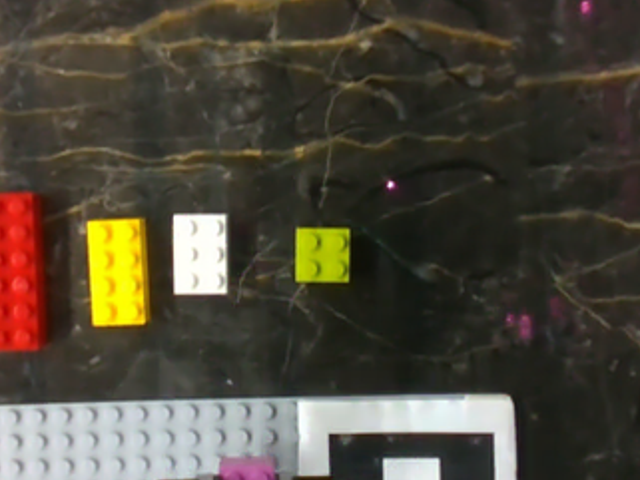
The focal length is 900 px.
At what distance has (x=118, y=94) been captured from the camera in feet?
0.895

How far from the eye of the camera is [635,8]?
0.273 m

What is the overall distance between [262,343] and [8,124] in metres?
0.103

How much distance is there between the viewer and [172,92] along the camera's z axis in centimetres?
27.3

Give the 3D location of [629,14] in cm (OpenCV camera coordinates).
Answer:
(9.0, -6.6, 27.3)

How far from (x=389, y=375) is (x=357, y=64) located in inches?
3.75

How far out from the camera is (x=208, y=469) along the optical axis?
277mm

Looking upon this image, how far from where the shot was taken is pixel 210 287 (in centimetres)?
26.5

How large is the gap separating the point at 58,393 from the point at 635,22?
0.679 feet

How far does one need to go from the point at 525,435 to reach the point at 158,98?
0.498 feet

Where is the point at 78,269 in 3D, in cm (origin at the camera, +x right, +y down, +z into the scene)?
(-7.5, 0.9, 27.5)

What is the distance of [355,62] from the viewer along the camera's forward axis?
273 millimetres

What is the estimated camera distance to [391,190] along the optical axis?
0.275m

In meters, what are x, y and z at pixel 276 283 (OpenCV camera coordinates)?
(-0.014, 0.014, 0.276)

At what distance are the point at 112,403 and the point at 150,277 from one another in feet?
0.134

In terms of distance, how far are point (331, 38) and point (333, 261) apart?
0.067 metres

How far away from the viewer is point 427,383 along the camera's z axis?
278 millimetres

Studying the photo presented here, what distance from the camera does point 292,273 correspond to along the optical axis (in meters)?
0.276
